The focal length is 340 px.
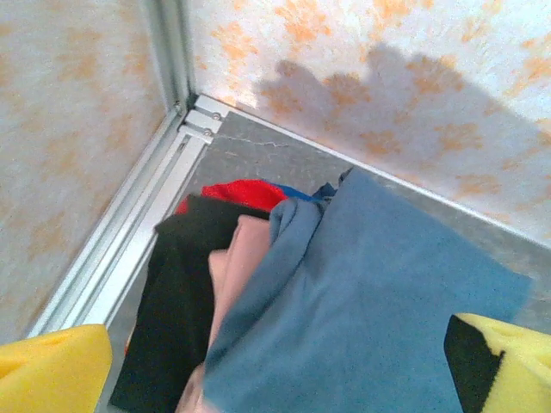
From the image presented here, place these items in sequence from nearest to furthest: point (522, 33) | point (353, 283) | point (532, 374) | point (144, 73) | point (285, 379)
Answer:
point (532, 374), point (285, 379), point (353, 283), point (522, 33), point (144, 73)

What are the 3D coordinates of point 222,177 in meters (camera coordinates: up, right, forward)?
(0.039, -0.063, 0.440)

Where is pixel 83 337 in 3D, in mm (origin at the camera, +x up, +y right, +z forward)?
(-32, -46, 82)

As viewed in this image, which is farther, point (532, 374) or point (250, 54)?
point (250, 54)

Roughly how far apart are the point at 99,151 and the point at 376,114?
326 millimetres

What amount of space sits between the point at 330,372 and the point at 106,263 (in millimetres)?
292

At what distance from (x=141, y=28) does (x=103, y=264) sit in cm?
26.9

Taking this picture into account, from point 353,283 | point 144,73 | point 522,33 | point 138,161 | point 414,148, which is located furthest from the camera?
point 138,161

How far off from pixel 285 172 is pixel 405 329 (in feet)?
0.845

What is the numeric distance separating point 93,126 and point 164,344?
9.04 inches

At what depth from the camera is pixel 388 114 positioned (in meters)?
0.403

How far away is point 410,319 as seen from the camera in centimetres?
25.9

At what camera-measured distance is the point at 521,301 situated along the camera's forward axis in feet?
0.910

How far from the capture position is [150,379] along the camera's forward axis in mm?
282

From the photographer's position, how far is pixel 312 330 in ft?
0.772

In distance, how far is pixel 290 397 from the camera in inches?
8.85

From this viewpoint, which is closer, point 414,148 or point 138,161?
point 414,148

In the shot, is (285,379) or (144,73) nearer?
(285,379)

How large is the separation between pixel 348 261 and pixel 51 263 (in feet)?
1.086

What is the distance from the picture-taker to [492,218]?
47.9 centimetres

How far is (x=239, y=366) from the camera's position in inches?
8.53

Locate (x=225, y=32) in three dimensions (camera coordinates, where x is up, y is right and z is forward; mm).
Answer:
(201, -52, 387)

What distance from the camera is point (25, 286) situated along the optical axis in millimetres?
348
